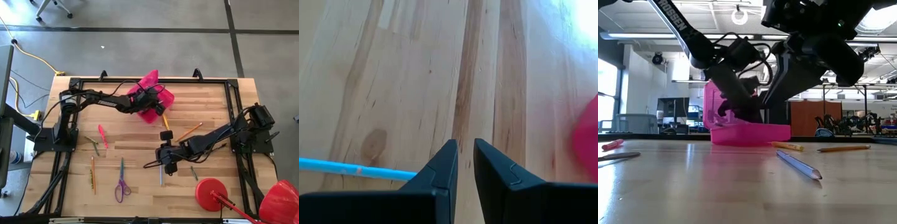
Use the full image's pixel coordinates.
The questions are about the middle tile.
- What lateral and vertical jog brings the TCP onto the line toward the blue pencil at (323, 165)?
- 0.096 m to the left, 0.029 m down
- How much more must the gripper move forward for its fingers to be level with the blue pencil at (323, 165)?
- 0.025 m
